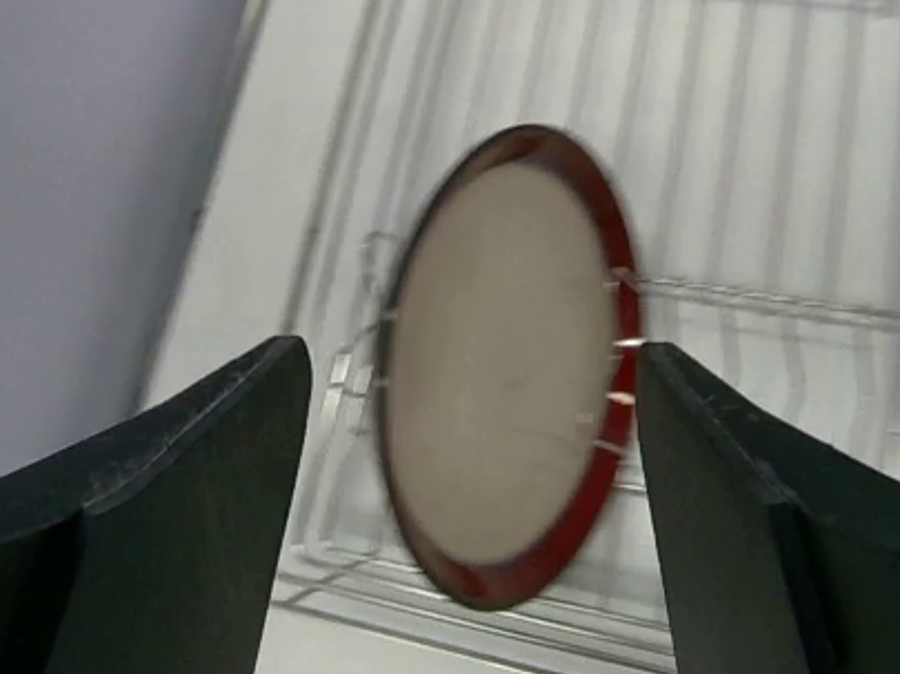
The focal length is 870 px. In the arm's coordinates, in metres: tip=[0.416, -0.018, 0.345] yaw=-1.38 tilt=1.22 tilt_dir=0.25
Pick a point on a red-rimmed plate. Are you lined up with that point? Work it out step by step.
Red-rimmed plate: at (510, 321)
Where the gripper would land if lowered straight down: (592, 490)
Gap right in the image ≈ -0.030 m
Gap up in the image ≈ 0.067 m
Image right, in the arm's axes = (cos(yaw), sin(yaw)) = (cos(-1.38), sin(-1.38)) = (0.190, -0.982)
Image up, in the arm's axes = (-sin(yaw), cos(yaw)) = (0.982, 0.190)
Move = gap right × image right + gap up × image up = -0.030 × (0.190, -0.982) + 0.067 × (0.982, 0.190) = (0.060, 0.042) m
Goal = tip + move = (0.416, -0.018) + (0.060, 0.042) = (0.476, 0.024) m
Distance to move = √(0.060² + 0.042²) = 0.073 m
Lined up (within 0.02 m)? 0.073 ≥ 0.02, so no
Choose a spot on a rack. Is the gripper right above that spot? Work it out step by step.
Rack: at (783, 65)
Where the gripper would land if lowered straight down: (592, 490)
Gap right in the image ≈ 0.116 m
Gap up in the image ≈ 0.244 m
Image right, in the arm's axes = (cos(yaw), sin(yaw)) = (cos(-1.38), sin(-1.38)) = (0.190, -0.982)
Image up, in the arm's axes = (-sin(yaw), cos(yaw)) = (0.982, 0.190)
Move = gap right × image right + gap up × image up = 0.116 × (0.190, -0.982) + 0.244 × (0.982, 0.190) = (0.262, -0.068) m
Goal = tip + move = (0.416, -0.018) + (0.262, -0.068) = (0.678, -0.086) m
Distance to move = √(0.262² + (-0.068)²) = 0.271 m
Lined up (within 0.02 m)? 0.271 ≥ 0.02, so no
